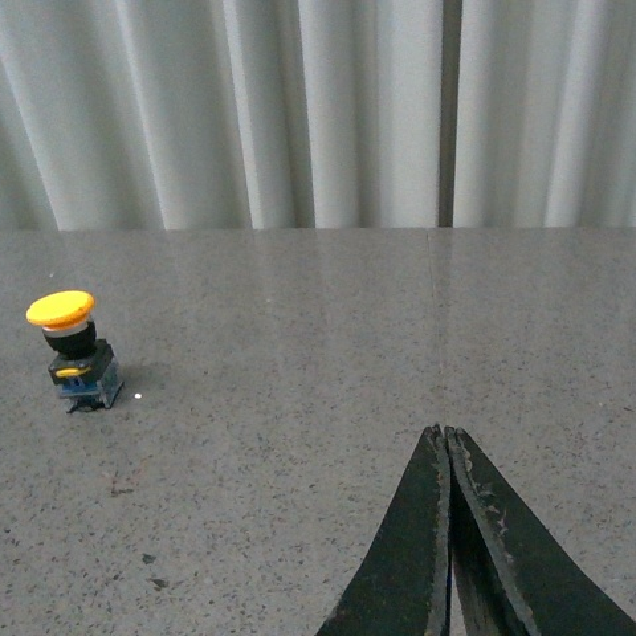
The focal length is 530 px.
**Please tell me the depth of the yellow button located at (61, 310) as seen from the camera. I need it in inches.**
That's 12.9 inches.

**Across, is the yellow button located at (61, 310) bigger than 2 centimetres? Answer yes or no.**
yes

